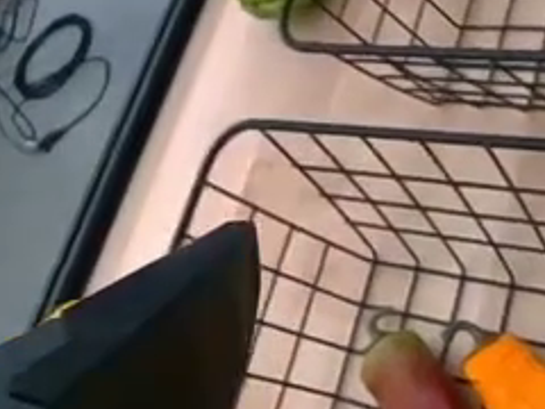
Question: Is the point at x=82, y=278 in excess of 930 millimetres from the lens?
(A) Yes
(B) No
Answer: (B) No

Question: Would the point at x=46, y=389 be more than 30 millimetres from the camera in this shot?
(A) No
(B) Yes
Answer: (B) Yes

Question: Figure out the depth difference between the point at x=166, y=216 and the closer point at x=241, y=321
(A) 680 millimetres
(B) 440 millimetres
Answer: (B) 440 millimetres

